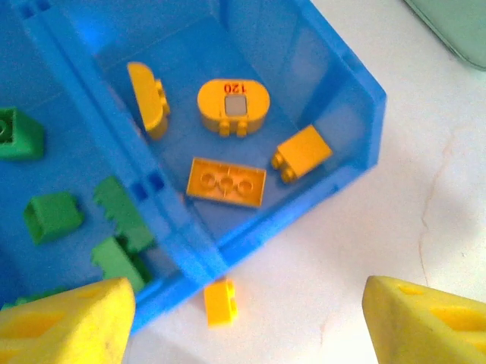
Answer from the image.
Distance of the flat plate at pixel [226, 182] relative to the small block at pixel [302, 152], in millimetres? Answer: 70
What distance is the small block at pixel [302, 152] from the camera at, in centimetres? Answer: 25.4
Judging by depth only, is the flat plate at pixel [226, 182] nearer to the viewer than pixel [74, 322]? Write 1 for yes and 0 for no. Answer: 0
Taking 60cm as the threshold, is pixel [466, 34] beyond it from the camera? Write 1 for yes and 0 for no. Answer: 0
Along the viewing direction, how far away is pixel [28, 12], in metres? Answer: 0.181
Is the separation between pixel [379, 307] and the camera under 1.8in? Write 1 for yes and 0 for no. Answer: 0
